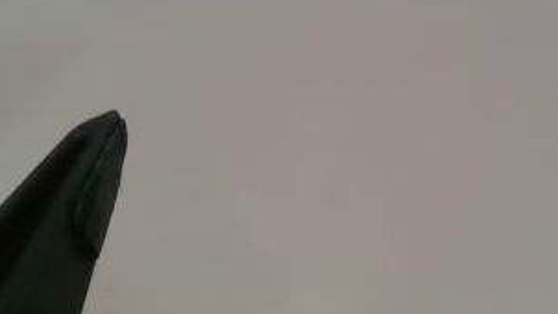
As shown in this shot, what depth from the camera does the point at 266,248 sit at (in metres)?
0.345

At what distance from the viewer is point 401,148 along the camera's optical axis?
393 mm

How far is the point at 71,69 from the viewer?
48.2cm

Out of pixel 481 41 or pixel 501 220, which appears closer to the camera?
pixel 501 220

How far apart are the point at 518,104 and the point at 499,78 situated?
0.099 ft

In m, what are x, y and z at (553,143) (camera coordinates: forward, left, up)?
(0.388, -0.183, 0.009)

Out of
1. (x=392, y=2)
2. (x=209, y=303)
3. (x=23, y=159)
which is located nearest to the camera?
(x=209, y=303)

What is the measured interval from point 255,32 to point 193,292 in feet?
0.813

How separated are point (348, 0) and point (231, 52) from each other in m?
0.121

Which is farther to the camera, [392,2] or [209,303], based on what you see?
[392,2]

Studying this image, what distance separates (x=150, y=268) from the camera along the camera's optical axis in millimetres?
341

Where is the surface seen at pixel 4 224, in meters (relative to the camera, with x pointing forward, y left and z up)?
(0.090, 0.040, -0.010)

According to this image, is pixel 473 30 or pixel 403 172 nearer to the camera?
pixel 403 172

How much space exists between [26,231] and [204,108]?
1.139 feet

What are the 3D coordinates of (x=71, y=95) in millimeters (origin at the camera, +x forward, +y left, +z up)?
(459, 155, 46)

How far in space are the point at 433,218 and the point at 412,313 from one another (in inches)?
2.55

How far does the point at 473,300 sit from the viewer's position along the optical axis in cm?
31.2

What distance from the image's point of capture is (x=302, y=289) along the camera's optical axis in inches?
12.81

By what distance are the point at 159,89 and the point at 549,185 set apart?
28.1cm

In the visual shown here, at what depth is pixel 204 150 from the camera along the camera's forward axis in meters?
0.405

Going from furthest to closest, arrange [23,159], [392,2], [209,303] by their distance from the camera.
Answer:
1. [392,2]
2. [23,159]
3. [209,303]

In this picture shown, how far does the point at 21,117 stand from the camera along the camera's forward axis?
0.443m

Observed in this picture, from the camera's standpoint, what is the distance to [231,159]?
0.397 m
